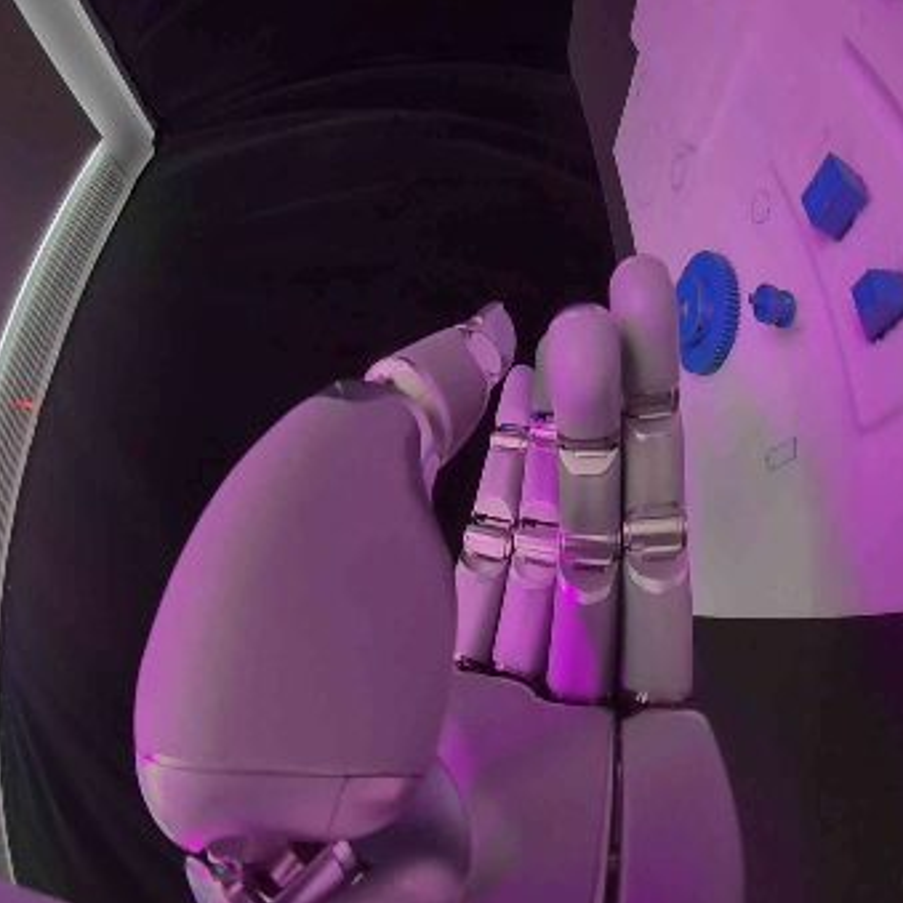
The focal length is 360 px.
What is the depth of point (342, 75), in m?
1.01
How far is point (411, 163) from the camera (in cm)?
79.0
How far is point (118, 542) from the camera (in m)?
0.68
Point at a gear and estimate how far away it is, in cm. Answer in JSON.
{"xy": [704, 310], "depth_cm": 15.8}
